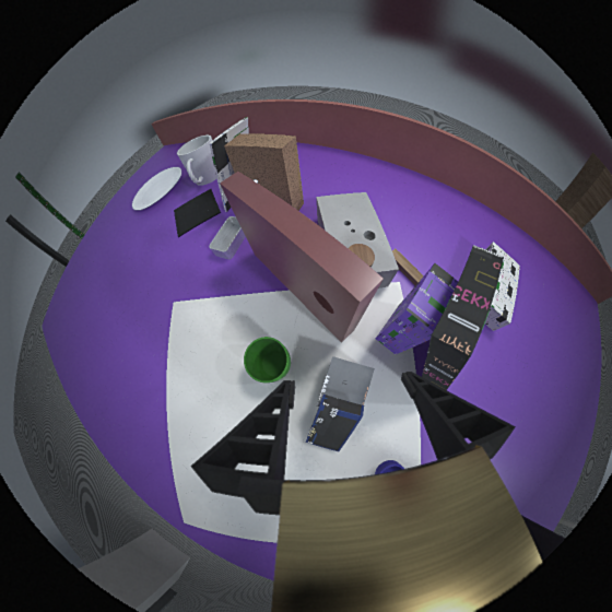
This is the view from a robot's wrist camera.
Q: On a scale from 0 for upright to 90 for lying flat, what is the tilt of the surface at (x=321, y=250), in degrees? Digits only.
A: 90
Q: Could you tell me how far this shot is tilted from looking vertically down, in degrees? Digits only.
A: 20
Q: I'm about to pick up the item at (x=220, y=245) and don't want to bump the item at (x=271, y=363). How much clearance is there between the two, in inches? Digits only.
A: 7
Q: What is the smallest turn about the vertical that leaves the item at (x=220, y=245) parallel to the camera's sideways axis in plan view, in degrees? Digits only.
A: 68
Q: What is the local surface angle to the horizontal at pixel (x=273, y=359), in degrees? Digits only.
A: 0
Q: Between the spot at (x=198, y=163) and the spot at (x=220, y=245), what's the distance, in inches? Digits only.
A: 9
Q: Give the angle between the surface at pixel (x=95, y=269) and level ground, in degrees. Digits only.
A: 0
